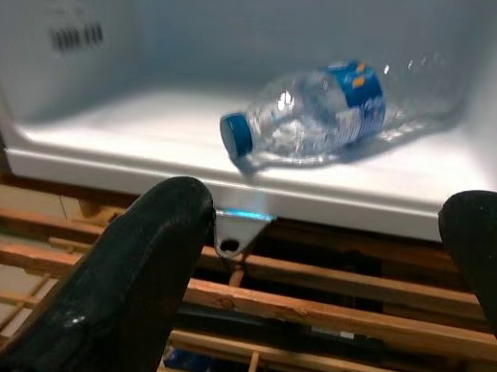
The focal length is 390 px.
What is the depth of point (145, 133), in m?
0.303
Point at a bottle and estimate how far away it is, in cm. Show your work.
Pixel: (311, 116)
Opposite edges: (324, 68), (345, 145)
Size in the image = sqrt((345 - 324)**2 + (145 - 68)**2) = 80 px
Actual size ~ 5.5 cm
Depth = focal length * actual size / size in the image = 390 * 5.5 / 80 = 26.8 cm
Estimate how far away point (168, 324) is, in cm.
7.5
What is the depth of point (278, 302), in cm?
21.1
